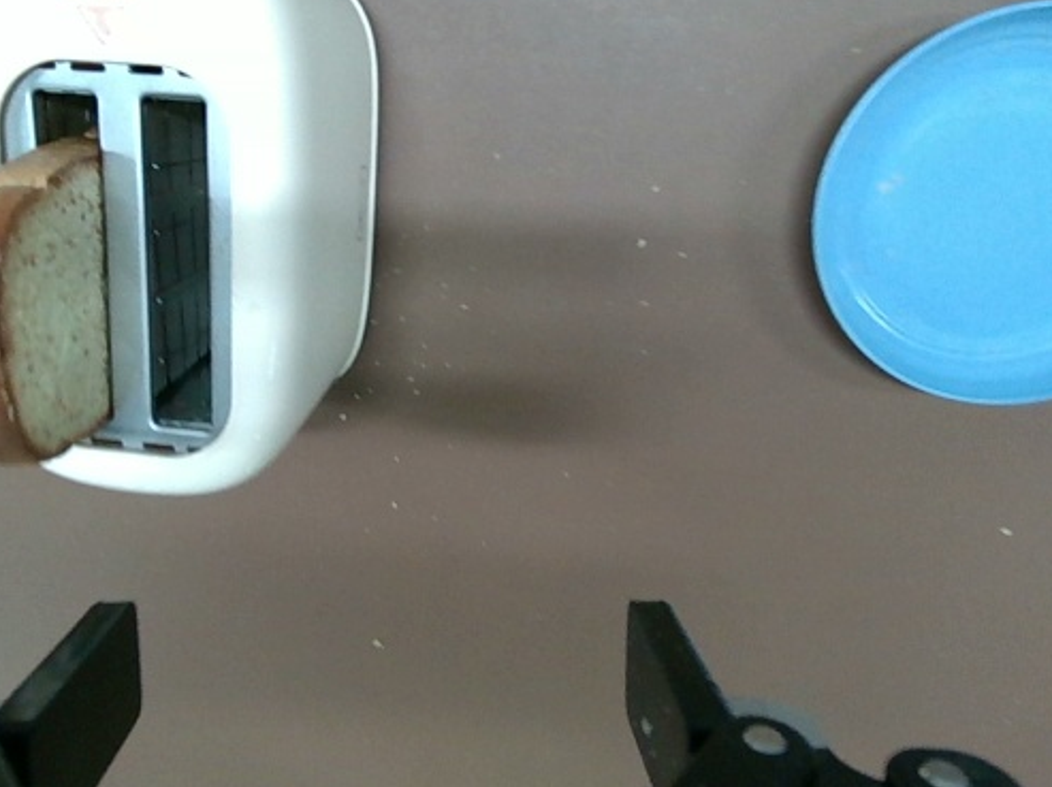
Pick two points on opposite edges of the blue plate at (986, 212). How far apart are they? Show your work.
Real size: about 19.2 cm
Edges: (962, 22), (962, 399)
Size in pixels = 399 - 22 = 377 px
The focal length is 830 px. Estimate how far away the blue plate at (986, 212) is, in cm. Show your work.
Depth = focal length * real size / size in pixels = 830 * 19.2 / 377 = 42.3 cm
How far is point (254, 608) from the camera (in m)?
0.535
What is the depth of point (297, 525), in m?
0.516
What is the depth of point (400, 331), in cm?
47.6
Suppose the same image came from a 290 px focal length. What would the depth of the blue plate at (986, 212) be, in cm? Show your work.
Depth = focal length * real size / size in pixels = 290 * 19.2 / 377 = 14.8 cm
